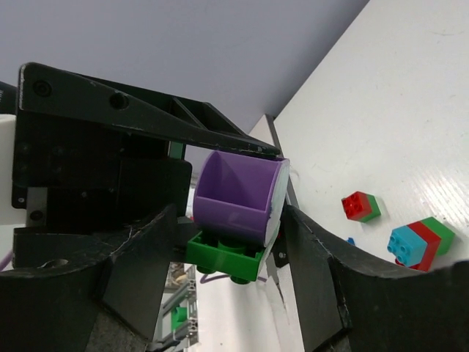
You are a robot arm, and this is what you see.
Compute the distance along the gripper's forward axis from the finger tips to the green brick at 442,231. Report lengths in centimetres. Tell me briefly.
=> Close to 7.9 centimeters.
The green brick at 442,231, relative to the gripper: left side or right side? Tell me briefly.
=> Right.
